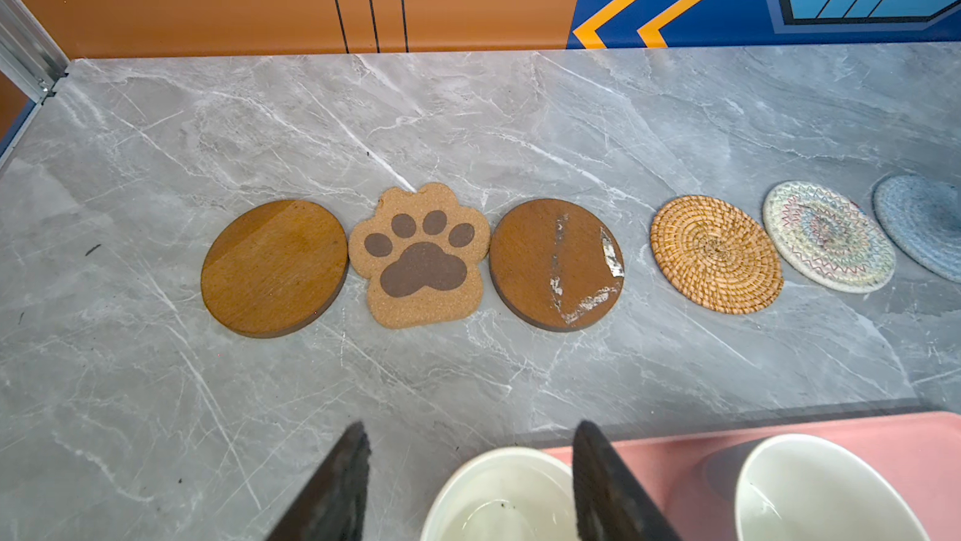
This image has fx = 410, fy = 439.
> How far forward along the approach axis does the white cup at (500, 523) sit relative to the gripper's fingertips?
8.0 cm along the approach axis.
> How much more forward travel do the fingers need to be level with the tray at (950, 465)?
Around 10.9 cm to go.
> How far should you strafe to line up with the tray at (950, 465)?
Looks like 32.0 cm right.
> Give the horizontal offset in the image from the fingertips to the white cup at (500, 523).
Probably 1.9 cm right.
